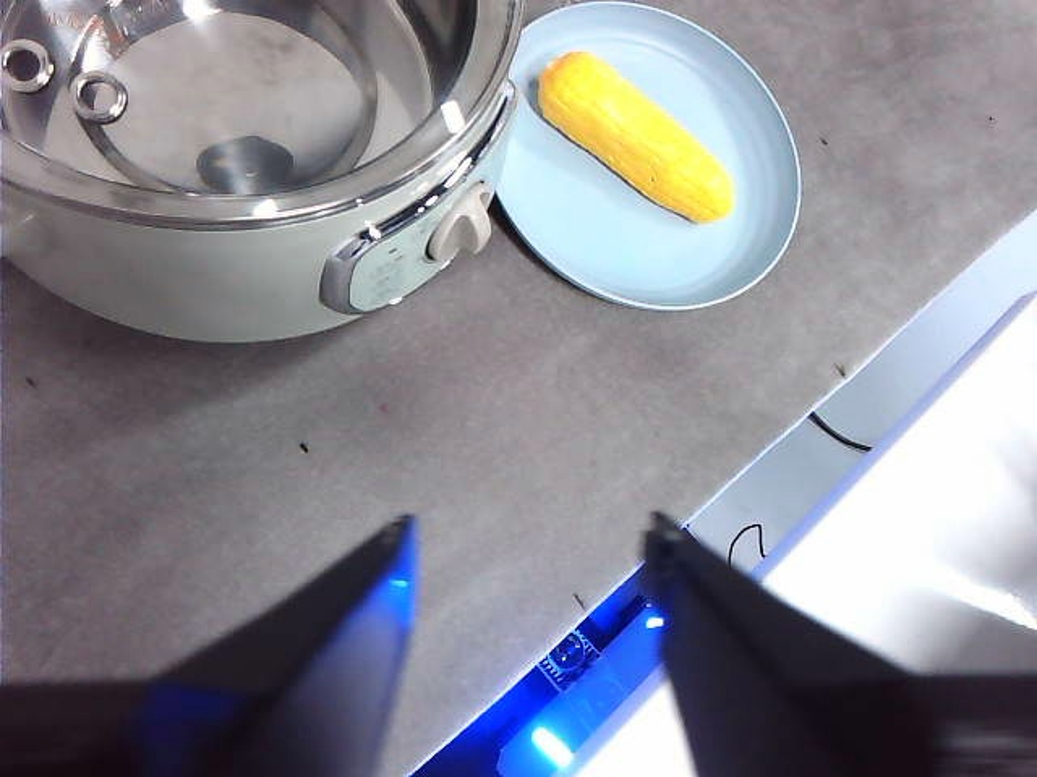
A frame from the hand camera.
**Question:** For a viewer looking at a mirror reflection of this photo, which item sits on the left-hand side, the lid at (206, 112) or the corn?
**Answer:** The corn.

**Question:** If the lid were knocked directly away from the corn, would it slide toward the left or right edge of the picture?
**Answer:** Left.

